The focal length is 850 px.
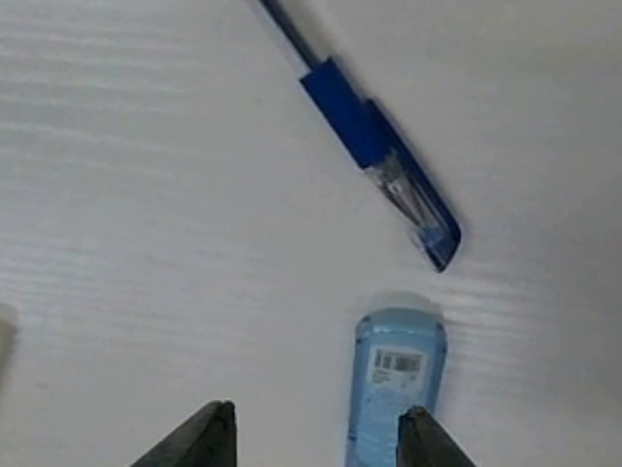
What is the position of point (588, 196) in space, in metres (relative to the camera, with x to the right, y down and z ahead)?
(0.077, -0.010, 0.232)

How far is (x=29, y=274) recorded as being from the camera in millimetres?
256

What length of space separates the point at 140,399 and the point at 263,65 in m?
0.11

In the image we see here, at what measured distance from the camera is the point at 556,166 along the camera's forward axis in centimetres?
23.0

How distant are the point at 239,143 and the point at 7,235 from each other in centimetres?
7.6

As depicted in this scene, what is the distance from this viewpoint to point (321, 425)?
0.870 feet

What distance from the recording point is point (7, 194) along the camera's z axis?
248 millimetres

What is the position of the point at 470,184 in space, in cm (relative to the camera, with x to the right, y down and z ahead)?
(4.4, -1.3, 23.4)

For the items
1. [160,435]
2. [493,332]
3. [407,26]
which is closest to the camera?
[407,26]

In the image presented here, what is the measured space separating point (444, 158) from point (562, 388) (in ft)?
0.27

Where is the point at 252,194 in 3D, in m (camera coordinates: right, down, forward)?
(-0.016, -0.010, 0.241)

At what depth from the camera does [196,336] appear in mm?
258

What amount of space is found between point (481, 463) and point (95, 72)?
165 millimetres

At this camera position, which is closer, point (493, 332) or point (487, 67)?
point (487, 67)

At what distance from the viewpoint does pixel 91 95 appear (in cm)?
23.6

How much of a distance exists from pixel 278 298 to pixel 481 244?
0.06 m

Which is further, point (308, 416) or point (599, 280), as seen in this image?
point (308, 416)

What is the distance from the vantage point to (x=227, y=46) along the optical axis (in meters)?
0.23

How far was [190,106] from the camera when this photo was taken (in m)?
0.23

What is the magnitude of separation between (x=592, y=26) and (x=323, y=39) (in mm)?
69

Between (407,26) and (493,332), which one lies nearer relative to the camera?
(407,26)

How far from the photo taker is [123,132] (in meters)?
0.24

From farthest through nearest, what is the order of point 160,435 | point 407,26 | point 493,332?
1. point 160,435
2. point 493,332
3. point 407,26
